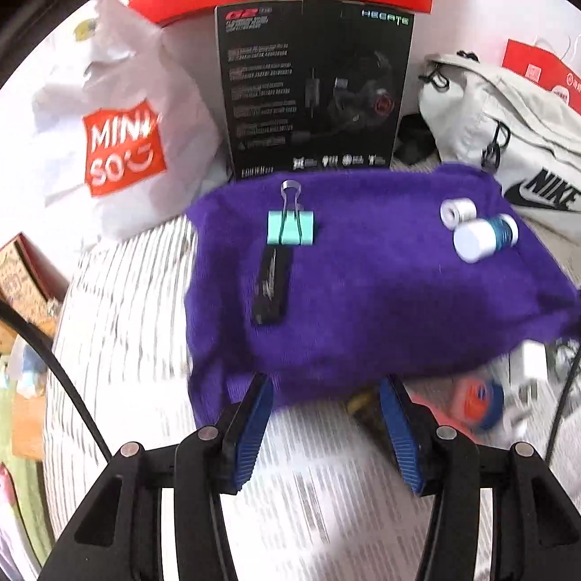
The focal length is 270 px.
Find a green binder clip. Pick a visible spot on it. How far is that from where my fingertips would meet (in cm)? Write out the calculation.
Where the fingertips would meet: pixel (327, 380), depth ~ 13.1 cm
Green binder clip: pixel (280, 230), depth ~ 23.6 cm
Ahead = object depth - fingertip depth = 23.6 - 13.1 = 10.5 cm
Right of the fingertips ~ -4.2 cm
Down from the fingertips ~ -10.5 cm
Total distance = sqrt(ahead**2 + right**2 + down**2) = sqrt(10.5**2 + (-4.2)**2 + (-10.5)**2) = 15.4 cm
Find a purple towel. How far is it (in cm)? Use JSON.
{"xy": [384, 297], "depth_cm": 21.4}
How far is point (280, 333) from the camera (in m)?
0.193
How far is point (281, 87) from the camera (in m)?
0.218
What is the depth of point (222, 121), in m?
0.244
